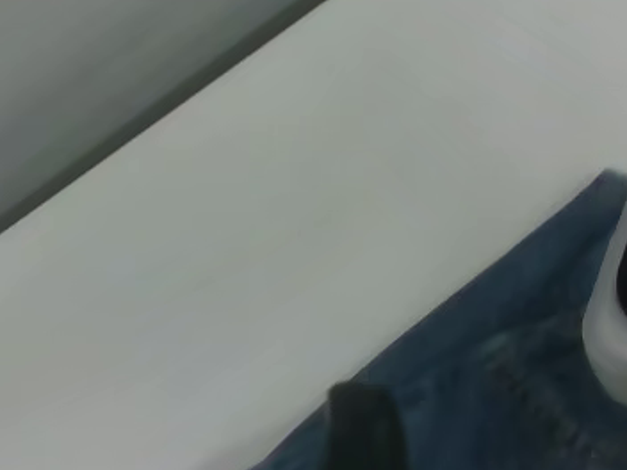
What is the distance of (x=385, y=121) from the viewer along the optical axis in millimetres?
500

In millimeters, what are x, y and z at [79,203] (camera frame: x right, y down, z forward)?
(-109, -15, 505)

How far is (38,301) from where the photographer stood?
487 millimetres

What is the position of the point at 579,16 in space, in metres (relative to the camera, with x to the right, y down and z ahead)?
(0.123, -0.101, 0.513)

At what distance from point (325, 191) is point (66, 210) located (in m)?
0.12

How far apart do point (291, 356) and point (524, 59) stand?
17.6 cm

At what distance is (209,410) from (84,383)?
57mm

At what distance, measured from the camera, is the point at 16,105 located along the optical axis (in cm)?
54.9

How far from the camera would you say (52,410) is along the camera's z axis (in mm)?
461

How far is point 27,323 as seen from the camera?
48.2 centimetres

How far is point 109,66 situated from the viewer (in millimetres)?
574

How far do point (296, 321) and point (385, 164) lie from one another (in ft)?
0.27

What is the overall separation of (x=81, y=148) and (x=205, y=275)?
16.7 cm

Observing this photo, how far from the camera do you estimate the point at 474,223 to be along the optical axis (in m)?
0.47

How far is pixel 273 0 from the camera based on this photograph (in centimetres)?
62.9

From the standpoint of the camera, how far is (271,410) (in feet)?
1.47

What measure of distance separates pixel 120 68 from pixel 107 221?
118 millimetres

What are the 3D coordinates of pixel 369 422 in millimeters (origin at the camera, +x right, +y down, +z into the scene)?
(6, 20, 115)
